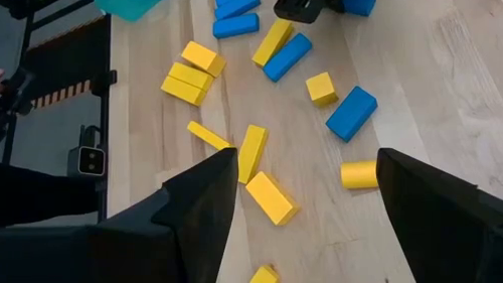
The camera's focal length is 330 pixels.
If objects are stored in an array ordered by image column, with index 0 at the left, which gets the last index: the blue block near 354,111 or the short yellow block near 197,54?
the blue block

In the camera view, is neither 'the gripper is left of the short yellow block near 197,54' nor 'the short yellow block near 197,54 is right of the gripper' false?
no

